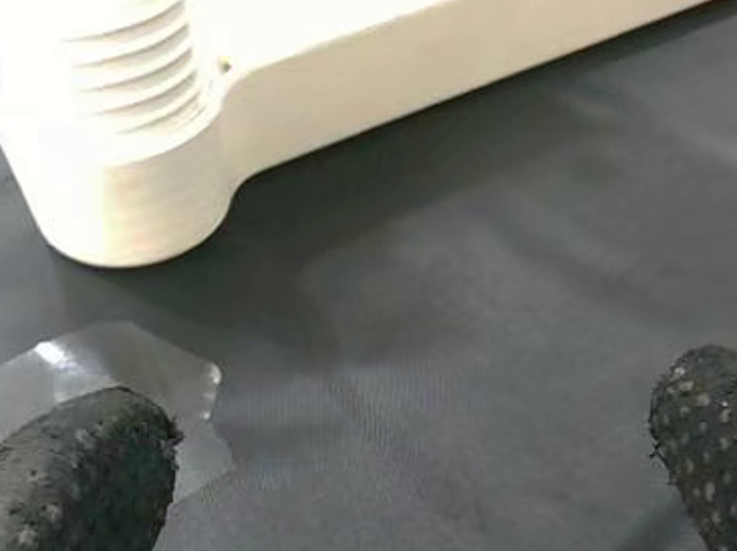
Find the distance between the point at (23, 330) and the camera. Answer in inches. Use a full sentence. Answer: The point at (23, 330) has a depth from the camera of 7.7 inches.
How far off is the point at (429, 405) from whoever took this picture (inches)? Use a full sentence. Answer: The range from the camera to the point at (429, 405) is 7.5 inches.
Please tell me the depth of the point at (75, 421) as seen from the camera. Answer in inches. Use a full sentence. Answer: Seen from the camera, the point at (75, 421) lies at a depth of 3.2 inches.
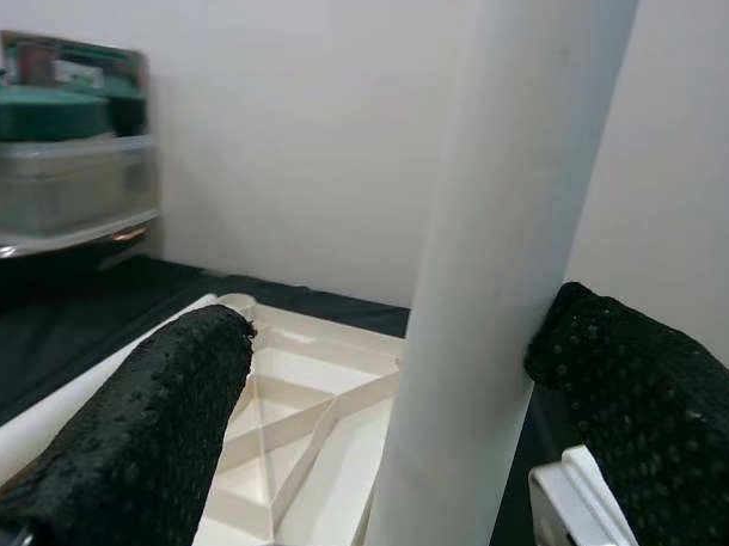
Find the distance between the point at (563, 387) and the camera. Answer in inches. Use a full sentence. Answer: The point at (563, 387) has a depth from the camera of 3.4 inches.
How far off is the point at (718, 397) from whoever took this picture (inches)? Use a full sentence. Answer: The range from the camera to the point at (718, 397) is 2.4 inches.
Please tell me the depth of the point at (527, 261) as seen from the camera. Answer in inches. Use a full sentence. Answer: Seen from the camera, the point at (527, 261) lies at a depth of 3.4 inches.
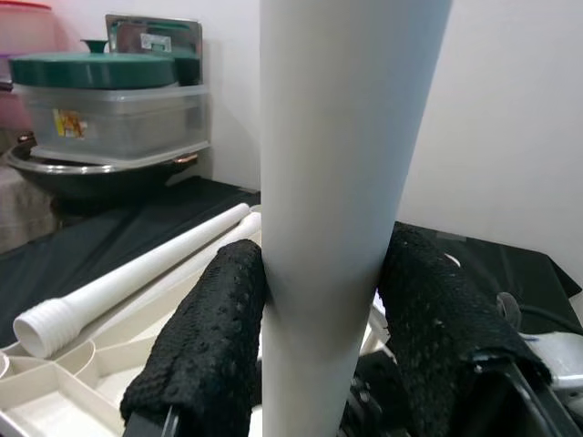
Find the distance between the point at (41, 351) and the camera. Answer in inches. Use a full sentence. Answer: The point at (41, 351) has a depth from the camera of 10.4 inches.
How far off is the point at (371, 275) from whoever took this picture (inches)? Use a full sentence. Answer: The range from the camera to the point at (371, 275) is 3.4 inches.
Please tell me the depth of the point at (171, 50) as seen from the camera. Answer in inches. Use a full sentence. Answer: Seen from the camera, the point at (171, 50) lies at a depth of 28.3 inches.
